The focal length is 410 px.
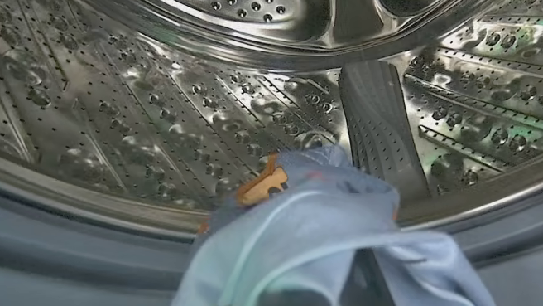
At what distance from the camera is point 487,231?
18.7 cm

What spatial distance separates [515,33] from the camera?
295 millimetres

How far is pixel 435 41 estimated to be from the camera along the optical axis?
1.137 ft

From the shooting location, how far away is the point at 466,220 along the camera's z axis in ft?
0.638

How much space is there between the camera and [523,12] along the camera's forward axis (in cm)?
29.3

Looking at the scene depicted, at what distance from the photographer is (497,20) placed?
12.19 inches

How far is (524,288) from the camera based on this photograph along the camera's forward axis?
16.2 centimetres
